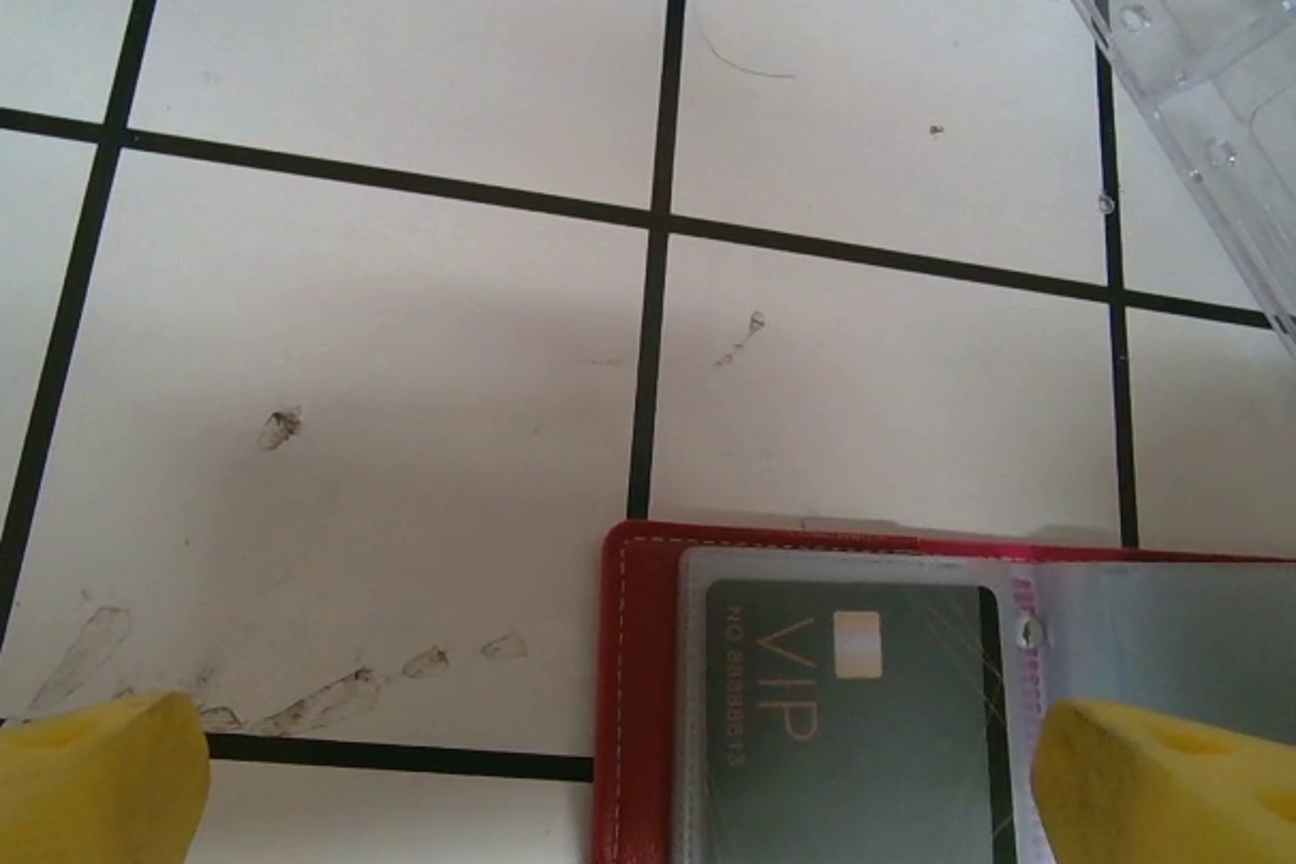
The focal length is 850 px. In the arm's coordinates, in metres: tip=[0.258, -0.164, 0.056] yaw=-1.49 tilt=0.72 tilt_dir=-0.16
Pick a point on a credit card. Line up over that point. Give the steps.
Credit card: pixel (856, 779)
Where the gripper would land: (557, 701)
Offset right in the image ~ 0.050 m
Offset up in the image ~ -0.013 m
Image right, in the arm's axes = (cos(yaw), sin(yaw)) = (cos(-1.49), sin(-1.49)) = (0.081, -0.997)
Image up, in the arm's axes = (-sin(yaw), cos(yaw)) = (0.997, 0.081)
Move = offset right * image right + offset up * image up = 0.050 * (0.081, -0.997) + (-0.013) * (0.997, 0.081) = (-0.009, -0.051) m
Goal = tip + move = (0.258, -0.164) + (-0.009, -0.051) = (0.249, -0.215) m
Distance to move = sqrt((-0.009)**2 + (-0.051)**2) = 0.052 m
Lined up to begin with (within 0.02 m)? 0.052 >= 0.02, so no
